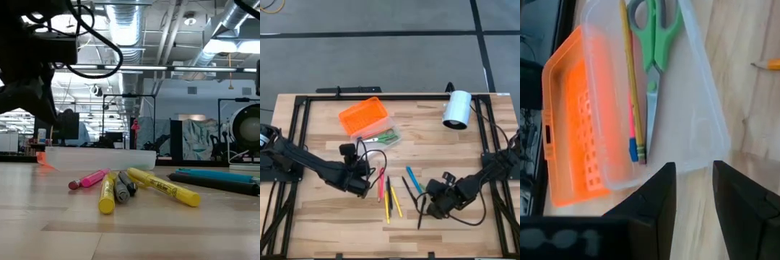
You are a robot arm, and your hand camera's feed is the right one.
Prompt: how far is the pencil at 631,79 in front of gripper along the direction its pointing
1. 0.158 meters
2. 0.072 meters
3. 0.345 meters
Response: 1

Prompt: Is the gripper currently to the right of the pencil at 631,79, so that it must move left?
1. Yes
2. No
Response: 1

